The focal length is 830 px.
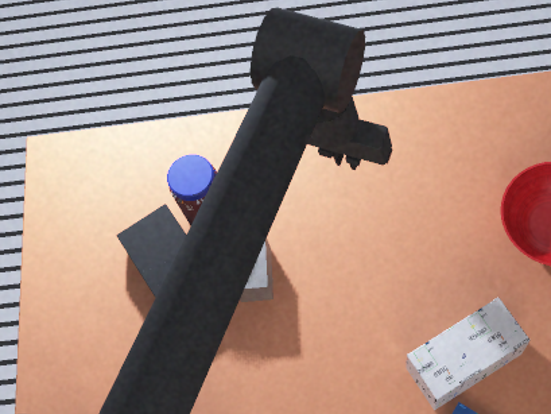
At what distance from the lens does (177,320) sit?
570mm

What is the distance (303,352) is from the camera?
1.03 metres

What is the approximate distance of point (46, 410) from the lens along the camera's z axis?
1041 millimetres

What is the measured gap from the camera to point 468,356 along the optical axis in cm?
92.6

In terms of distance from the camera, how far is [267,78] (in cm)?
68.7

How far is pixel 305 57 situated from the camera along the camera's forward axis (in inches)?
27.06

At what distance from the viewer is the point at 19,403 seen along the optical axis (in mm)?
1049

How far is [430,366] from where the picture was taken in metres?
0.93
